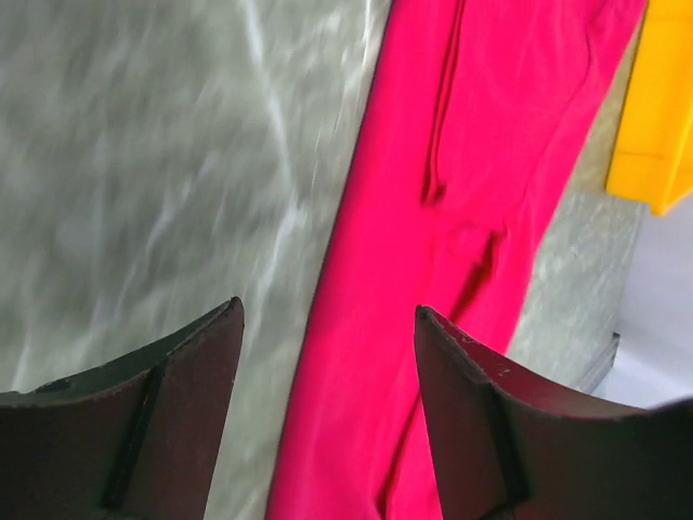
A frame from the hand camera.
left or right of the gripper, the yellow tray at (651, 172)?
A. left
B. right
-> B
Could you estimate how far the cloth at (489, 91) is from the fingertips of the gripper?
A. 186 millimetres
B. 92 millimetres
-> A
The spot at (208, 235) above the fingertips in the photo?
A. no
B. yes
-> B
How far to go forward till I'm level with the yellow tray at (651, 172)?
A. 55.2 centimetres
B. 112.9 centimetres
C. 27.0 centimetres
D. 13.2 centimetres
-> C
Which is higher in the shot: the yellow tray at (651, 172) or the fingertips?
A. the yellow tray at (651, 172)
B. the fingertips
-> A
